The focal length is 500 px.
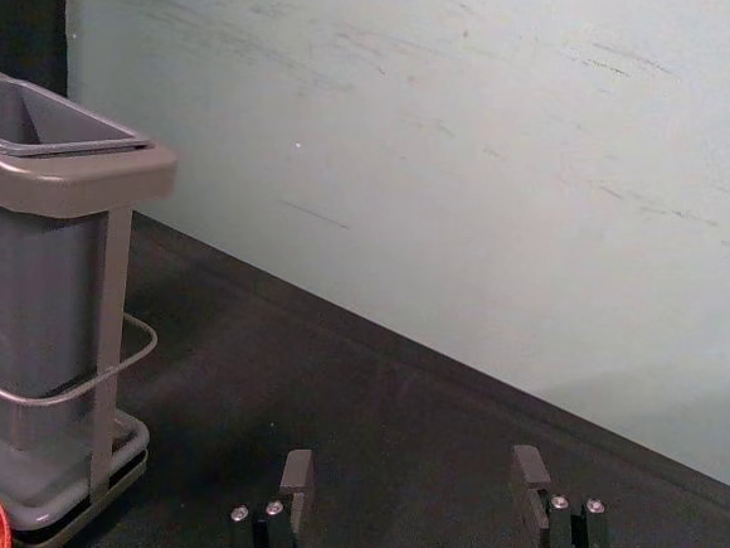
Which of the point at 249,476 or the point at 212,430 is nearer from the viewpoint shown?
the point at 249,476

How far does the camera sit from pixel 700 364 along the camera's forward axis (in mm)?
646

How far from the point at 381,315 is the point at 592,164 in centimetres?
36.9

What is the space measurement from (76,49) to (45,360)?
81.5 centimetres

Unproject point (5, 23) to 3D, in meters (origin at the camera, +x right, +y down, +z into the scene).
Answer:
(-0.524, -0.366, 0.739)

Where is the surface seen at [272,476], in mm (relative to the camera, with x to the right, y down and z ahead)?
(-49, 108, 263)

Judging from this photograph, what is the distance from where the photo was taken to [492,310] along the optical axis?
0.72 m

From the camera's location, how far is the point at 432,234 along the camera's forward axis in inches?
28.00

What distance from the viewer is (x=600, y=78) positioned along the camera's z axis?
0.57 meters

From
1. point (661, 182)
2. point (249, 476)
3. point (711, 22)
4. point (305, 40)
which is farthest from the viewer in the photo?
point (305, 40)

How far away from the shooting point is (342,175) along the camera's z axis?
72.6 cm

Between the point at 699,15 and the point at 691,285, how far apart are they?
0.31 m

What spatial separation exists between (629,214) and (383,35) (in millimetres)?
389

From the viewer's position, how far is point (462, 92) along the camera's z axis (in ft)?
2.08

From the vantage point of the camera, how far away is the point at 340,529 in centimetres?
24.6

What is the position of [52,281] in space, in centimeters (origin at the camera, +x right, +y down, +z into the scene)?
(-10.1, 0.2, 16.2)

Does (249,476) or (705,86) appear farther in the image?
(705,86)

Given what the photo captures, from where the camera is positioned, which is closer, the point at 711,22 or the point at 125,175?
the point at 125,175

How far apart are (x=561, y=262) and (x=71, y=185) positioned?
63.0 cm

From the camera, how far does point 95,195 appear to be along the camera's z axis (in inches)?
5.66

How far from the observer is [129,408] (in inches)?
10.93

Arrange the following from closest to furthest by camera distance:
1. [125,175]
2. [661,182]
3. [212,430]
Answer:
1. [125,175]
2. [212,430]
3. [661,182]

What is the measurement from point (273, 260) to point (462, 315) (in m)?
0.32
